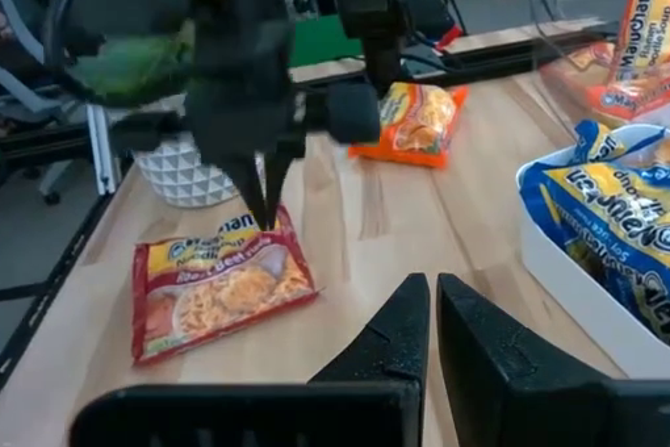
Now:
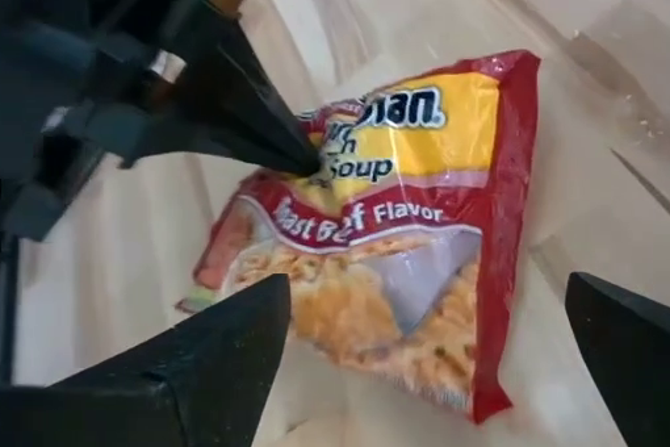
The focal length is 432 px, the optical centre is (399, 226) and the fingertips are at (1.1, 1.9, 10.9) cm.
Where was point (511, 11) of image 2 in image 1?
[457, 245]
